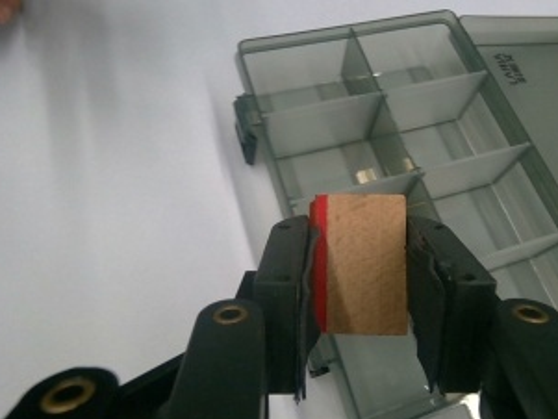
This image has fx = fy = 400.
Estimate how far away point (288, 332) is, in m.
0.070
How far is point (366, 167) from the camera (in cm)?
23.6
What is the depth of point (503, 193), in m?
0.237
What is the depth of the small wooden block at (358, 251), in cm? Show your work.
Real span ≈ 2.9 cm
Edge pixels: (358, 194), (360, 332)
Apparent span = √((360 − 358)² + (332 − 194)²) = 138 px
Distance = focal length × real span / apparent span = 400 × 2.9 / 138 = 8.4 cm
